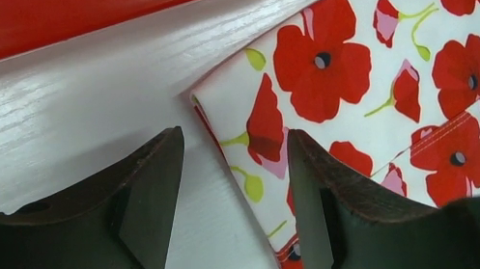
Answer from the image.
Along the gripper's forward direction, how far do the fingertips have left to the cloth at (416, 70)? A rough figure will do.
Around 7 cm.
Where does the cloth sit, left or right, with respect to the gripper?
Right.
